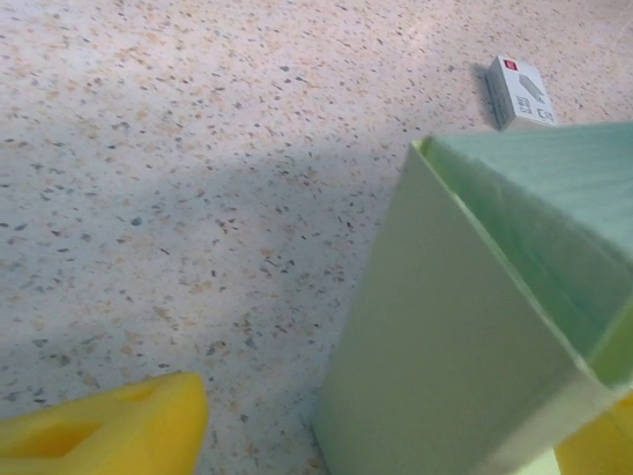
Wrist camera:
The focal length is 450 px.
[INFO] wrist frame vert delta from the tool axis to the paper box located at <535, 257> (cm): up 4.6
[INFO] lateral correction for the paper box located at <535, 257> (cm): right 1.8
[INFO] the paper box located at <535, 257> camera depth (cm): 5.2
